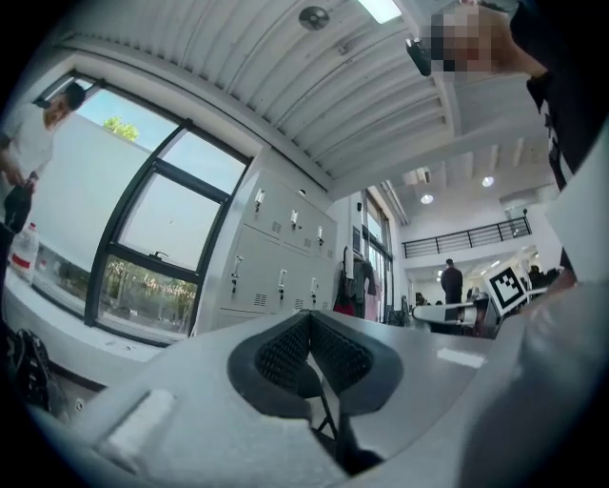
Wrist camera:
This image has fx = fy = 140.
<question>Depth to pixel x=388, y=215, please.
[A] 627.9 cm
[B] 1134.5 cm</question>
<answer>[A] 627.9 cm</answer>
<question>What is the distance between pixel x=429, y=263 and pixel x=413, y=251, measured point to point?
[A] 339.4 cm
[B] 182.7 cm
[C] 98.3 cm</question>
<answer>[C] 98.3 cm</answer>
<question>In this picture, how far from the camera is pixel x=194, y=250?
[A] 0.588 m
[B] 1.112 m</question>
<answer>[B] 1.112 m</answer>
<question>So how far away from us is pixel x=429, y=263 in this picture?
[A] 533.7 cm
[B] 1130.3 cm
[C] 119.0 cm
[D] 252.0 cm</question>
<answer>[A] 533.7 cm</answer>
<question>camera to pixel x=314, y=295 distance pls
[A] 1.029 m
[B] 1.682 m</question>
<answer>[A] 1.029 m</answer>
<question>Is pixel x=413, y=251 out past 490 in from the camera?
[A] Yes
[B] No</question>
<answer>[B] No</answer>
